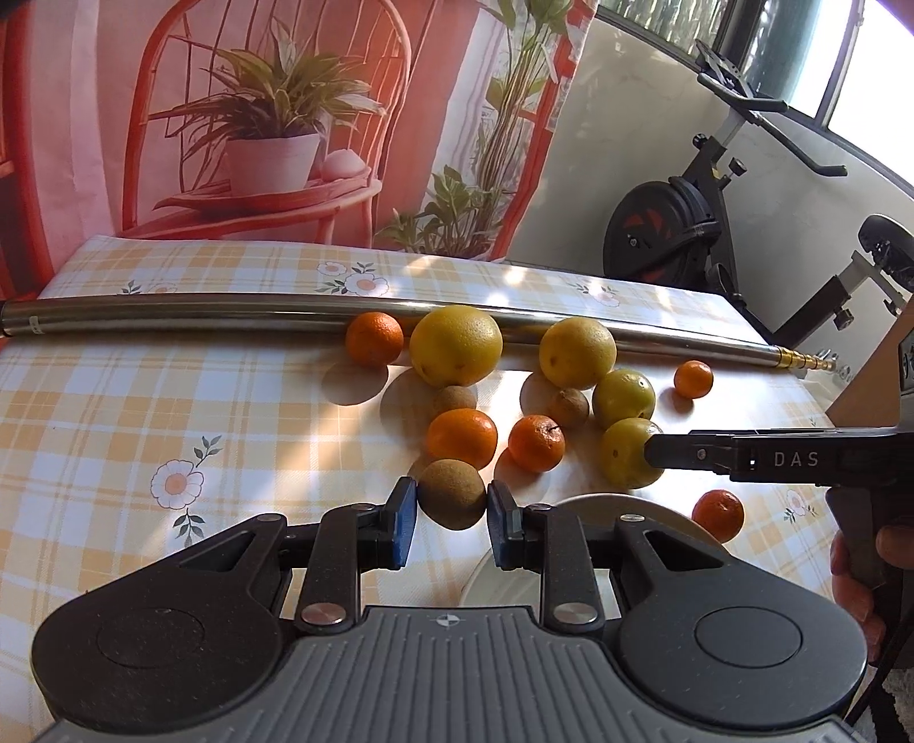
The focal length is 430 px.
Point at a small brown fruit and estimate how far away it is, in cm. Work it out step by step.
Pixel: (452, 488)
Edges: (451, 459), (451, 529)
Apparent size = 529 - 459 = 70 px
Physical size ~ 2.3 cm
Depth = focal length * physical size / apparent size = 430 * 2.3 / 70 = 14.1 cm
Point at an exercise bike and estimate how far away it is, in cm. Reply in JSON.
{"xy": [668, 233], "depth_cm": 112.3}
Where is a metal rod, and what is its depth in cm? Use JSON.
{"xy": [112, 313], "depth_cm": 23.2}
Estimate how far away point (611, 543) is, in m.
0.091
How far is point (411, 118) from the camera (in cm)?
59.5
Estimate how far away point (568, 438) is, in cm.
28.3
